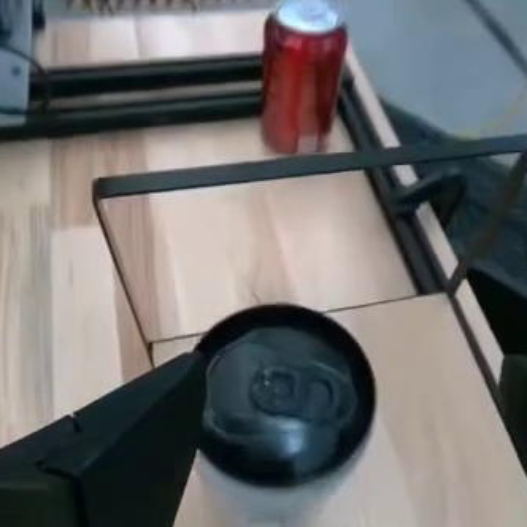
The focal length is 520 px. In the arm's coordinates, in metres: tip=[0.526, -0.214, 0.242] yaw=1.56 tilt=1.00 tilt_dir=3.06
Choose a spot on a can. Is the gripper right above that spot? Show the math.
Can: pixel (276, 403)
Spot straight below the gripper: (331, 438)
Error right in the picture ~ -0.015 m
Error up in the picture ~ 0.009 m
Picture right, in the arm's axes = (cos(yaw), sin(yaw)) = (cos(1.56), sin(1.56)) = (0.011, 1.000)
Picture up, in the arm's axes = (-sin(yaw), cos(yaw)) = (-1.000, 0.011)
Move = error right * picture right + error up * picture up = -0.015 * (0.011, 1.000) + 0.009 * (-1.000, 0.011) = (-0.009, -0.015) m
Goal = tip + move = (0.526, -0.214) + (-0.009, -0.015) = (0.517, -0.229) m
Length of the move = sqrt((-0.009)**2 + (-0.015)**2) = 0.017 m
Lined up (within 0.02 m)? 0.017 < 0.02, so yes
